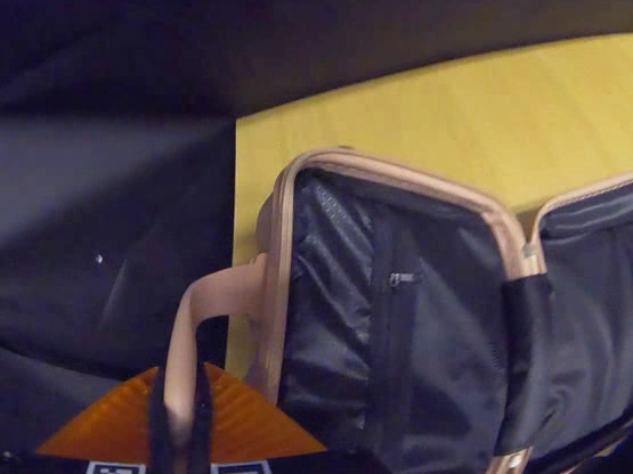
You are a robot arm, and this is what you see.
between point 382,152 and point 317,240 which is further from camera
point 382,152
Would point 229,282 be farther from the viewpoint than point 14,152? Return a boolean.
false
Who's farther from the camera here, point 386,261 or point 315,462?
point 386,261
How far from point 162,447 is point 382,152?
about 38.6 centimetres
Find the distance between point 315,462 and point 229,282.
about 12.0 centimetres
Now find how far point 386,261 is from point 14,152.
about 38.5 centimetres
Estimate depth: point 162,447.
about 8.0 centimetres
